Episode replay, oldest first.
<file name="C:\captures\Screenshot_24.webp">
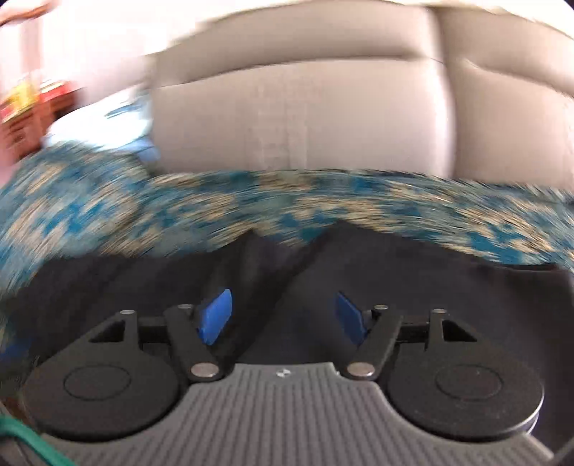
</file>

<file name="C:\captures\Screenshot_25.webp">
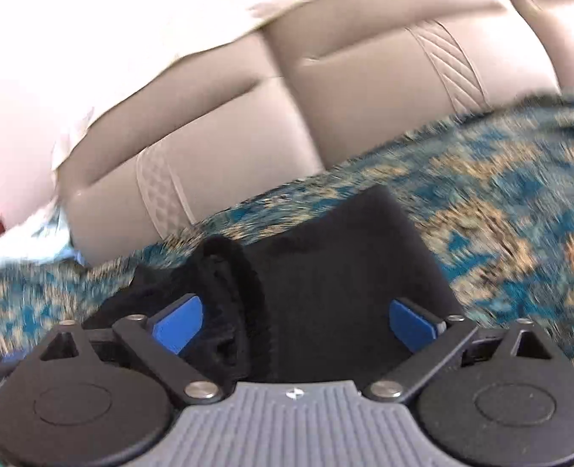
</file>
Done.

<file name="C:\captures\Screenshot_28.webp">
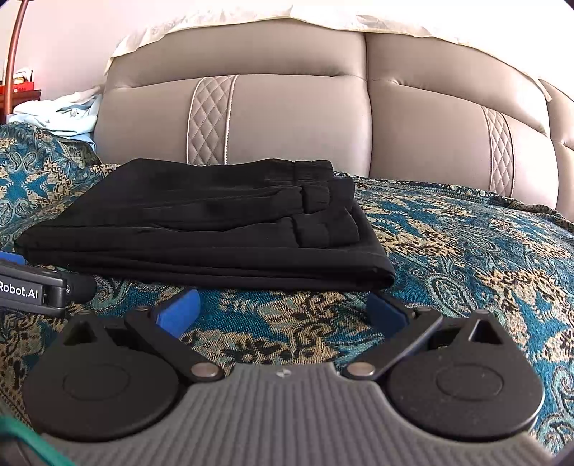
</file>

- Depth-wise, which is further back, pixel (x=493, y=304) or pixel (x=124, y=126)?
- Pixel (x=124, y=126).
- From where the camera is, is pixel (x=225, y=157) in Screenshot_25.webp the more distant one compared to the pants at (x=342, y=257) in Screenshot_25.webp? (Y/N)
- Y.
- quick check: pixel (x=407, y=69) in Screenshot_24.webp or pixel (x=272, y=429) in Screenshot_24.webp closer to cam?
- Pixel (x=272, y=429) in Screenshot_24.webp.
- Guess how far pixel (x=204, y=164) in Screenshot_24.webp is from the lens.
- ~54.2 centimeters.
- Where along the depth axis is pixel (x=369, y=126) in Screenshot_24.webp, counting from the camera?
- ~43.3 centimeters.
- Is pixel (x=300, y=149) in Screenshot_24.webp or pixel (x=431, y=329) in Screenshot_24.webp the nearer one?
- Pixel (x=431, y=329) in Screenshot_24.webp.
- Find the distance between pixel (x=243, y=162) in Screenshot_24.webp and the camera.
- ~51.2 centimeters.
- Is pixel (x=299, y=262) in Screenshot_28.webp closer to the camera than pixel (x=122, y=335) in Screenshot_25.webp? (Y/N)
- N.
